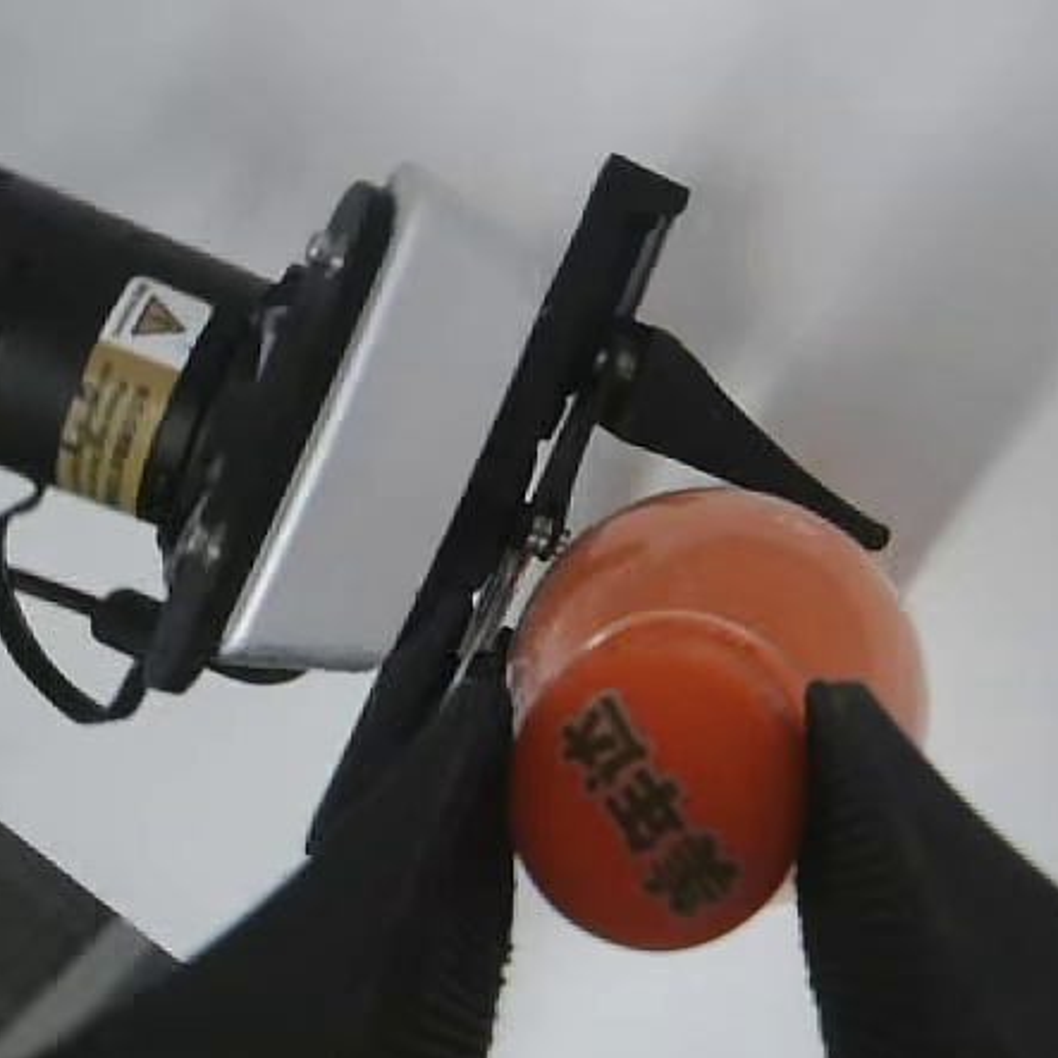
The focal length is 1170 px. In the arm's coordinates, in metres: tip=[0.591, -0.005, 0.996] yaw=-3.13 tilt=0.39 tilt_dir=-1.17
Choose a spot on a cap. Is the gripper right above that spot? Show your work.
Cap: at (657, 810)
Where the gripper would land: (662, 774)
Gap right in the image ≈ 0.002 m
Gap up in the image ≈ 0.001 m
Image right, in the arm's axes = (cos(yaw), sin(yaw)) = (cos(-3.13), sin(-3.13)) = (-1.000, -0.012)
Image up, in the arm's axes = (-sin(yaw), cos(yaw)) = (0.012, -1.000)
Move = gap right * image right + gap up * image up = 0.002 * (-1.000, -0.012) + 0.001 * (0.012, -1.000) = (-0.002, -0.001) m
Target = tip + move = (0.591, -0.005) + (-0.002, -0.001) = (0.589, -0.006) m
Distance to move = sqrt((-0.002)^2 + (-0.001)^2) = 0.002 m
Lined up (within 0.02 m)? 0.002 < 0.02, so yes
